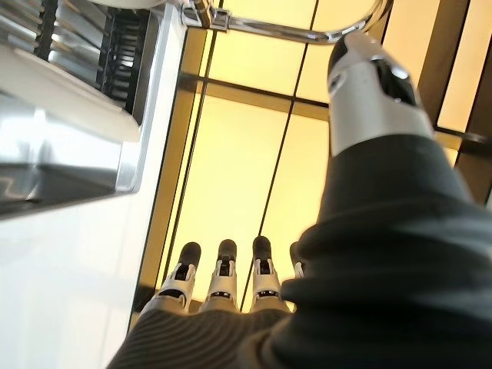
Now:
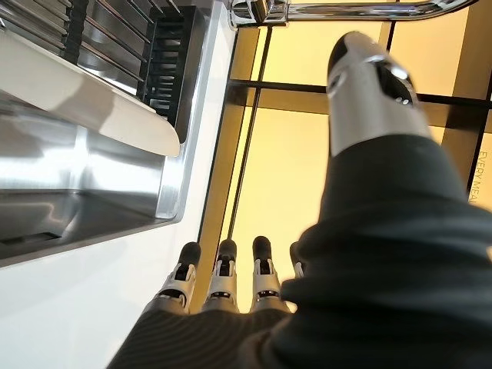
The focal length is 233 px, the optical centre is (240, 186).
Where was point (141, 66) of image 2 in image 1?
[100, 56]
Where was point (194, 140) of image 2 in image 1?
[149, 123]
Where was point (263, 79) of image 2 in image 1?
[209, 75]
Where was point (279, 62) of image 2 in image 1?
[223, 61]
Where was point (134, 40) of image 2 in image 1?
[94, 33]
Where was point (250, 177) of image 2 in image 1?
[198, 157]
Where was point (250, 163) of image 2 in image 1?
[199, 143]
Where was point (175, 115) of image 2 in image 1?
[132, 103]
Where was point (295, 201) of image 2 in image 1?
[233, 177]
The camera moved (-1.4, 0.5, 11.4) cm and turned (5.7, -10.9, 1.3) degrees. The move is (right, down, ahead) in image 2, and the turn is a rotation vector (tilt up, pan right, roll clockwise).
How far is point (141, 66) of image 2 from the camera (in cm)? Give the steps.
Match in image 1: (100, 56)
Lens distortion: small
With the camera's turn undone = (100, 56) rotated by (-5.7, 10.9, -1.3) degrees = (157, 97)
Shift in y = 97 - 66 = 31 px
Pixels from centre = 97 - 186 = -89 px
Depth = (focal length * move down - pixels from centre * move ahead) / shift = (233 * 0.5 - (-89) * 11.4) / 31 = (116.5 - (-1014.6)) / 31 = 1131.1 / 31 = 36.5 cm
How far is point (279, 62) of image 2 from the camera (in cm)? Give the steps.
Match in image 1: (223, 61)
Lens distortion: small
With the camera's turn undone = (223, 61) rotated by (-5.7, 10.9, -1.3) degrees = (265, 89)
Shift in y = 89 - 62 = 27 px
Pixels from centre = 89 - 186 = -97 px
Depth = (focal length * move down - pixels from centre * move ahead) / shift = (233 * 0.5 - (-97) * 11.4) / 27 = (116.5 - (-1105.8)) / 27 = 1222.3 / 27 = 45.3 cm
